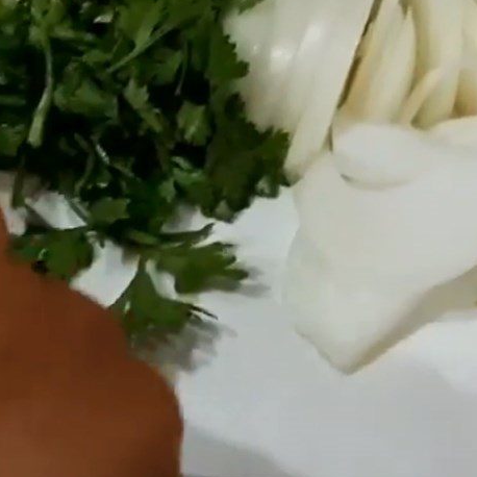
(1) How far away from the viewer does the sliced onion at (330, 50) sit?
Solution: Around 21.3 in.
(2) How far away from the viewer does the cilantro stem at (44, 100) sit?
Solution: Around 21.1 in.
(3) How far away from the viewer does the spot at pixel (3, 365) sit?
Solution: Around 14.4 in.
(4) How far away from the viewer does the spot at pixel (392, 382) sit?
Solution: Around 19.6 in.
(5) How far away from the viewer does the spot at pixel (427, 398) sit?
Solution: Around 19.5 in.
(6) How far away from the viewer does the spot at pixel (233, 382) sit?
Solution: Around 19.9 in.
